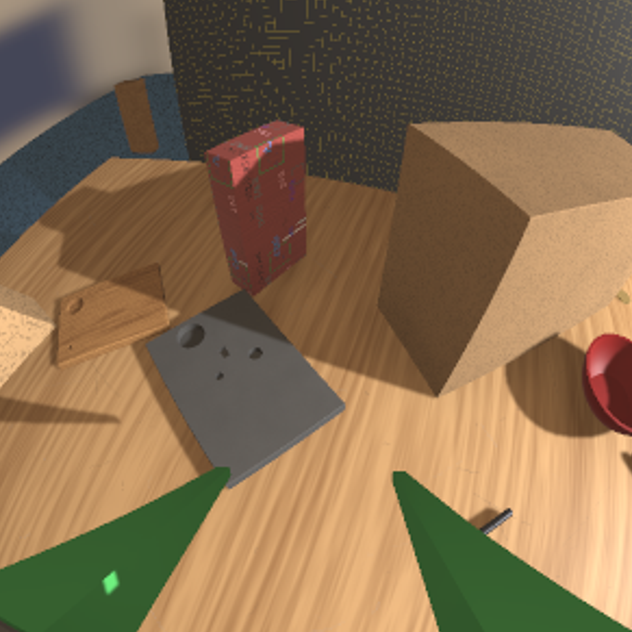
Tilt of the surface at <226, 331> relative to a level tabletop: 0°
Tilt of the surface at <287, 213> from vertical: 0°
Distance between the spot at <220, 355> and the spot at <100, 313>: 5 inches
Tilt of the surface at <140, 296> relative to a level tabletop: 0°
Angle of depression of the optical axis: 51°
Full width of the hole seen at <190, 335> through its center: 1 inch
